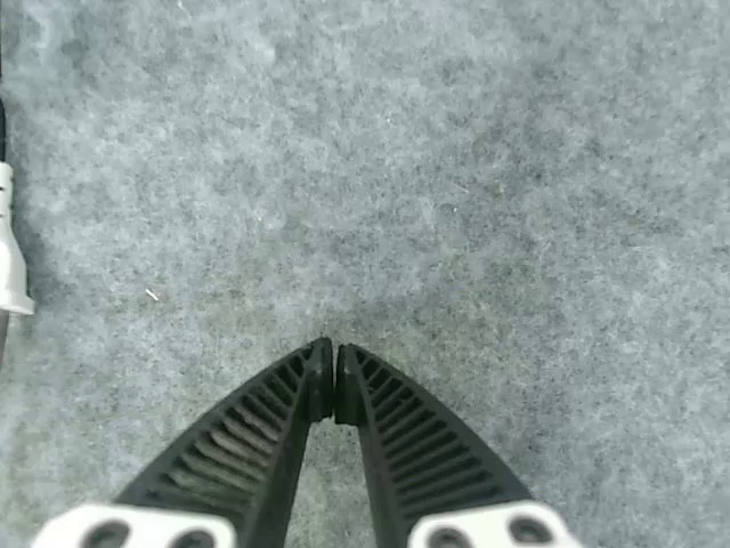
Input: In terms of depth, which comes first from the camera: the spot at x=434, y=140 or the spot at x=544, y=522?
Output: The spot at x=544, y=522.
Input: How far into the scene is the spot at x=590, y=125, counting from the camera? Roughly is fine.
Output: Approximately 0.15 metres.
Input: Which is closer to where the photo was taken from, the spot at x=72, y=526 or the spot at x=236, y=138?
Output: The spot at x=72, y=526.
